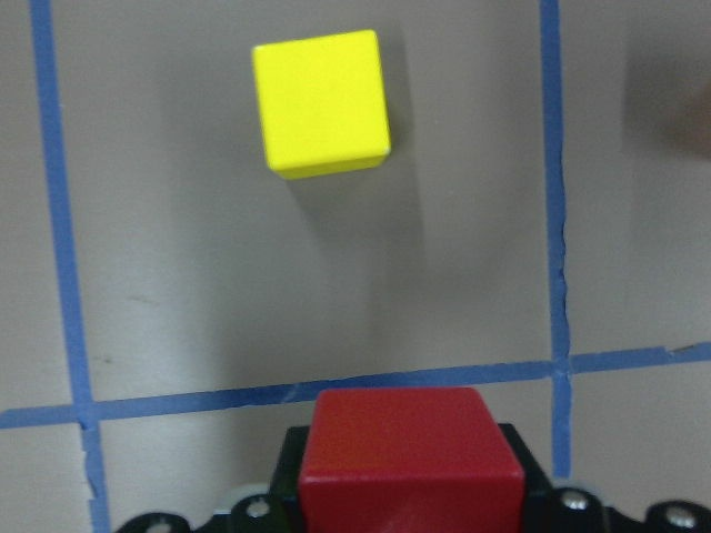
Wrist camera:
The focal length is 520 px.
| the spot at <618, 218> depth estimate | 10.1 in |
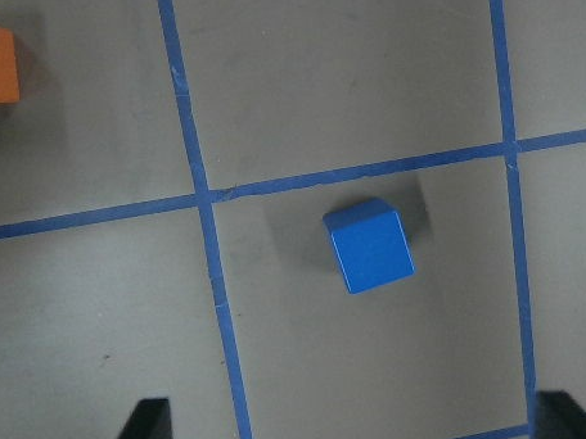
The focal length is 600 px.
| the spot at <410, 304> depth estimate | 18.6 in |
